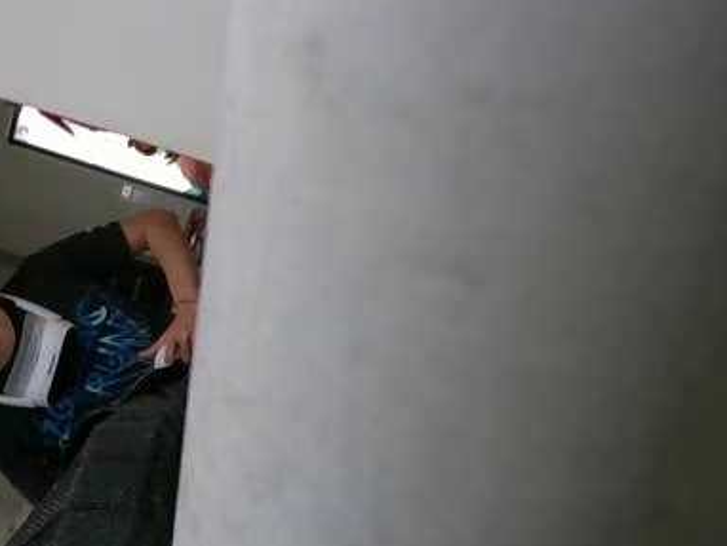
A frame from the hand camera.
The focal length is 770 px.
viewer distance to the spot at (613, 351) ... 5.3 centimetres
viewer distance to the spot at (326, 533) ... 5.2 centimetres
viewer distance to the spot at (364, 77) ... 5.2 centimetres
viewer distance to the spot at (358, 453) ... 5.3 centimetres
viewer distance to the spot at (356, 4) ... 5.2 centimetres
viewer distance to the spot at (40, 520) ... 6.5 centimetres
